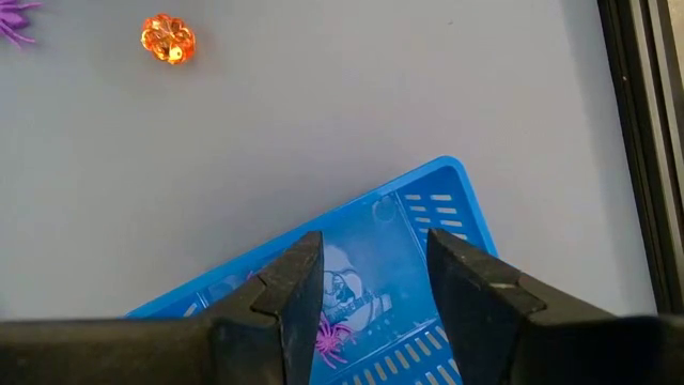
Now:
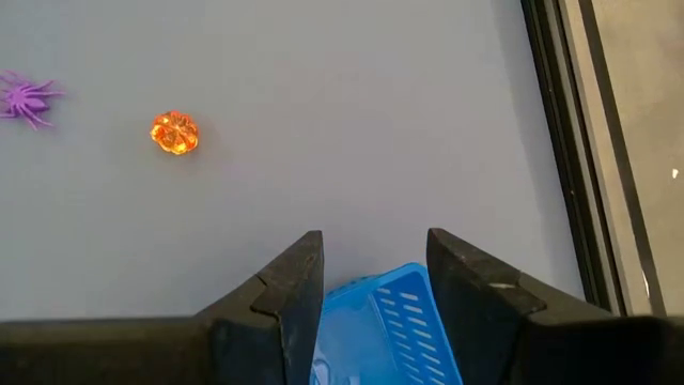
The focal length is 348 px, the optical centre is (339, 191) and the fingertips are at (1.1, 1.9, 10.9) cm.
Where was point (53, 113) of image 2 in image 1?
[36, 28]
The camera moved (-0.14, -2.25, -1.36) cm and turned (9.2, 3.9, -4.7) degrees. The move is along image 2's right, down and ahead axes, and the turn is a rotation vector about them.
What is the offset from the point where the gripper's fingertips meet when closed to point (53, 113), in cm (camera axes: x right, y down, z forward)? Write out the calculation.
Same point in image 1: (36, 28)
Lens distortion: small
Without the rotation = (36, 28) rotated by (-9.2, -3.9, 4.7) degrees = (27, 60)
Parallax in y = 60 - 113 = -53 px
Pixels from centre = 60 - 191 = -131 px
Depth = (focal length × move down - pixels from centre × move ahead) / parallax = (348 × (-2.25) - (-131) × (-1.36)) / (-53) = (-783 - 178.16) / (-53) = -961.16 / (-53) = 18.1 cm
Right of the camera = (x - centre x) × depth / focal length = (53 - 339) × 18.1 / 348 = -14.9 cm
Down from the camera = (y - centre y) × depth / focal length = (113 - 191) × 18.1 / 348 = -4.1 cm
Offset = (right, down, depth) - fingertips = (-14.9, -4.1, 18.1) - (1.1, 1.9, 10.9) = (-16.0, -6.0, 7.2) cm
Is that point where the fingertips would close? no
